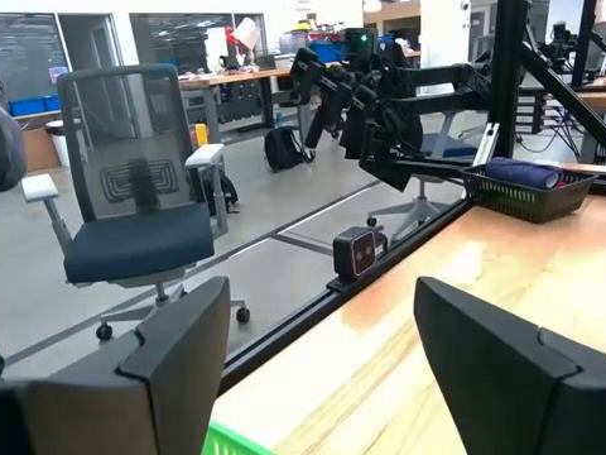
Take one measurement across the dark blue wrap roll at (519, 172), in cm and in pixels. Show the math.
Actual size ≈ 10.3 cm
Edges: (486, 167), (559, 180)
Apparent size = sqrt((559 - 486)^2 + (180 - 167)^2) = 74 px
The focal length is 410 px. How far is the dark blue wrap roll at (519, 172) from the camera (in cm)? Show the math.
Depth = focal length * actual size / apparent size = 410 * 10.3 / 74 = 57.1 cm
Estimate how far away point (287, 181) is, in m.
4.136
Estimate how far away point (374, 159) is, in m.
0.967
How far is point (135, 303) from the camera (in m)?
2.171
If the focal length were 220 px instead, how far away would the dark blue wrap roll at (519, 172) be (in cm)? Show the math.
Depth = focal length * actual size / apparent size = 220 * 10.3 / 74 = 30.6 cm
